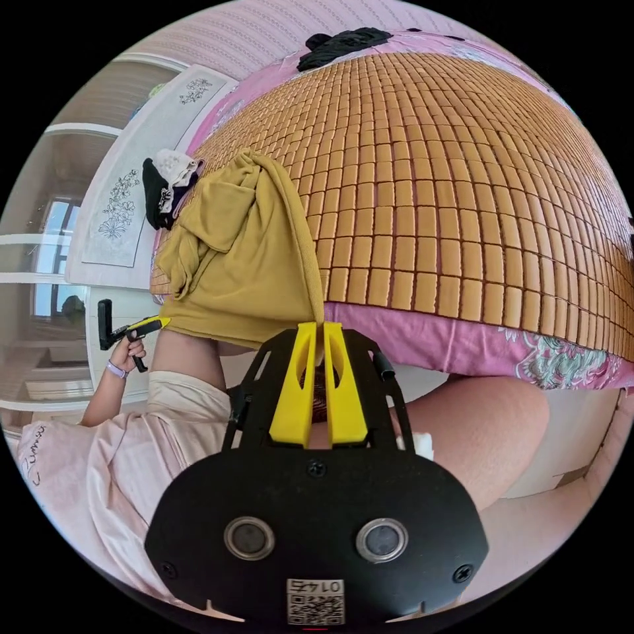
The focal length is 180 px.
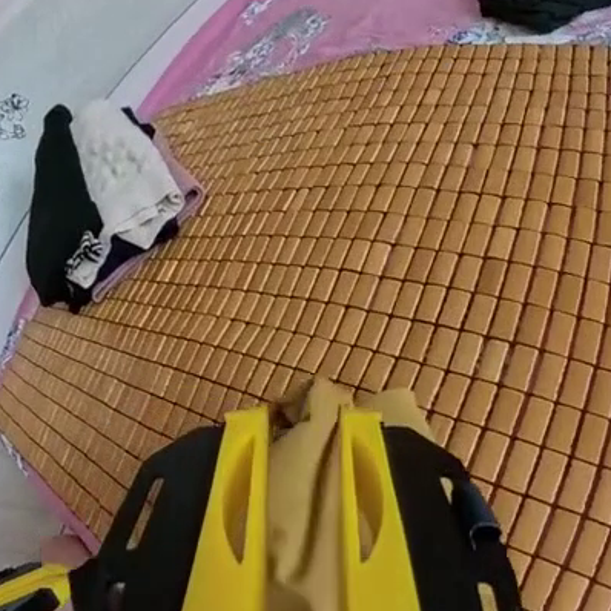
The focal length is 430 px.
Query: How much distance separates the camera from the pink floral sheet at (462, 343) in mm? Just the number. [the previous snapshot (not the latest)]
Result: 156
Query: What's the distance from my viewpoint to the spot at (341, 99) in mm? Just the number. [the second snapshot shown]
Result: 671
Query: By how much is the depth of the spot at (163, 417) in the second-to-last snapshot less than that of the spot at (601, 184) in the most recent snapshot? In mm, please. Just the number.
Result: 154
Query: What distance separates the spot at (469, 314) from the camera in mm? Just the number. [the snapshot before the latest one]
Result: 144
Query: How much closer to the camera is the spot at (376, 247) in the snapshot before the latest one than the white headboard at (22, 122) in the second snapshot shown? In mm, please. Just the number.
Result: 697
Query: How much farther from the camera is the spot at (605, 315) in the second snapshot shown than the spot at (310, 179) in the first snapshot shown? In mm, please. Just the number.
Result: 81
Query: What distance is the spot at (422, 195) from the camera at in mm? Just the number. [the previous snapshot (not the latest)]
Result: 162
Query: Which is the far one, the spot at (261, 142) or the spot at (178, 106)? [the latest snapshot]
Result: spot at (178, 106)
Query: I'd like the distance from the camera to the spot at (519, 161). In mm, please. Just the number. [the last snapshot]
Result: 439
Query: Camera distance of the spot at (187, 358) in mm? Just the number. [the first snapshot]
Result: 385
